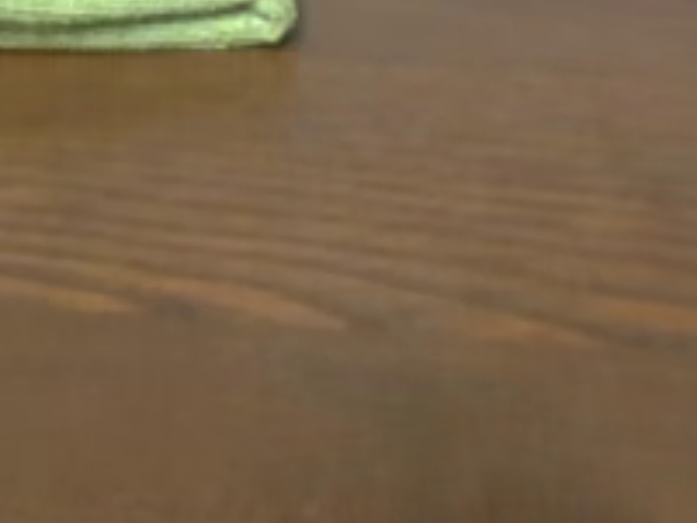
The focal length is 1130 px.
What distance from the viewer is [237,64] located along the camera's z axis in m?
0.43

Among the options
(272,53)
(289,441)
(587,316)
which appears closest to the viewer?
(289,441)

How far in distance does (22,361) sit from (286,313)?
0.07m

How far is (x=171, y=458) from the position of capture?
29.4 cm

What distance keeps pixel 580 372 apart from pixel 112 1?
224 mm

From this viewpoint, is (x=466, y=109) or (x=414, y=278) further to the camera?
(x=466, y=109)

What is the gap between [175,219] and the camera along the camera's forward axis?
36.4 centimetres

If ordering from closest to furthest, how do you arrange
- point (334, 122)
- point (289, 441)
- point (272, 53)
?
point (289, 441), point (334, 122), point (272, 53)

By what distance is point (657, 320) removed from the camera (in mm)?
327

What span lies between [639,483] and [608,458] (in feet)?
0.03

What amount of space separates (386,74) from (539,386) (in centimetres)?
16.1

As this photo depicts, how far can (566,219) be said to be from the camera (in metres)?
0.36

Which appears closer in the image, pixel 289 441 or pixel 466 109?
pixel 289 441

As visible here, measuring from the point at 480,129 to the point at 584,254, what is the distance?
0.07 metres

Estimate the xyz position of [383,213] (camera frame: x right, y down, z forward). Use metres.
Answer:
(0.012, -0.016, 0.365)

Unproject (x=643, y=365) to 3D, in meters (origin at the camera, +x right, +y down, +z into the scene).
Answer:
(0.084, 0.029, 0.314)

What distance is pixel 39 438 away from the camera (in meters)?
0.30

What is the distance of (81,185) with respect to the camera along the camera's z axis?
378mm

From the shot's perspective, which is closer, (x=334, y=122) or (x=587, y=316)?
(x=587, y=316)

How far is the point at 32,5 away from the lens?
415mm

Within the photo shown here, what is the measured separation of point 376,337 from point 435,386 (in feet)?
0.08

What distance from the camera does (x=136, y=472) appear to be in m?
0.29

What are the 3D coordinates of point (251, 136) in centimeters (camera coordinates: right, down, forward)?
(-3.3, -4.4, 39.7)
